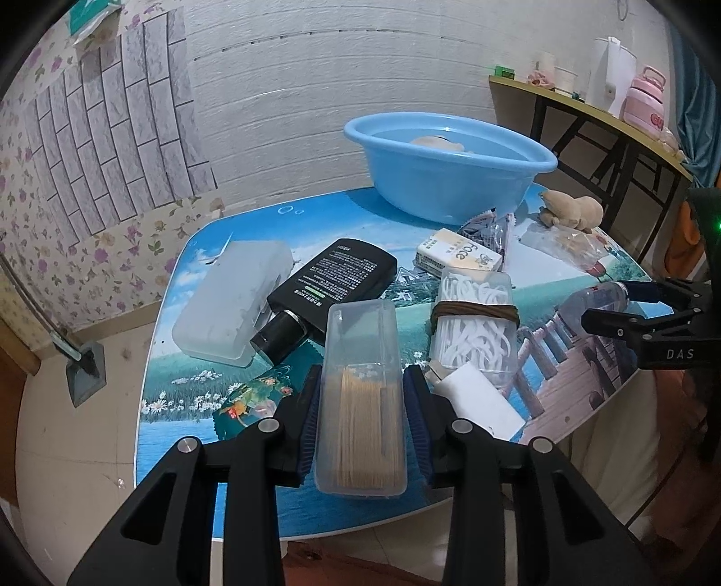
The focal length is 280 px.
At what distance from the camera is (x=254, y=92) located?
51.7cm

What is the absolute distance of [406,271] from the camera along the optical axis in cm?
23.5

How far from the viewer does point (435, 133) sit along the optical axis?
36.0 cm

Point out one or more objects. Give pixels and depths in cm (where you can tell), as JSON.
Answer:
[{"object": "clear toothpick box", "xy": [361, 397]}, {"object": "tissue pack", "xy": [458, 257], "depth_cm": 21.0}, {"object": "black bottle", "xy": [334, 289], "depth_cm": 19.0}]

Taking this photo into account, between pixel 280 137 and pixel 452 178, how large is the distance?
614 millimetres

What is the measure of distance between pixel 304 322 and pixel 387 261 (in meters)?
0.08

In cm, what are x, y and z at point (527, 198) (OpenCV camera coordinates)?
(25.2, -15.7, 34.8)

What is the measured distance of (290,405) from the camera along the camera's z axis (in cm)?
8.7

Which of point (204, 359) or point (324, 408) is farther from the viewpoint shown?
point (204, 359)

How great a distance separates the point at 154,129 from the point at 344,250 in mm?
730

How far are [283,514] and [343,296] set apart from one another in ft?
0.46

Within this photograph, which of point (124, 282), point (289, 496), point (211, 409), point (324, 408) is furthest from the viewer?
point (124, 282)

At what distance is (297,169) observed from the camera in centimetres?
72.1

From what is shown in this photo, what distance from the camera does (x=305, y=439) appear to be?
75 mm

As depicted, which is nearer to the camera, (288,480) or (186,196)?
(288,480)

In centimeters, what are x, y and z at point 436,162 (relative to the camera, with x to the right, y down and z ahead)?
(6.3, -11.8, 20.9)

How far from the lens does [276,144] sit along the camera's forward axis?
2.123ft

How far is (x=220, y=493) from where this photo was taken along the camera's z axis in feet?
0.36
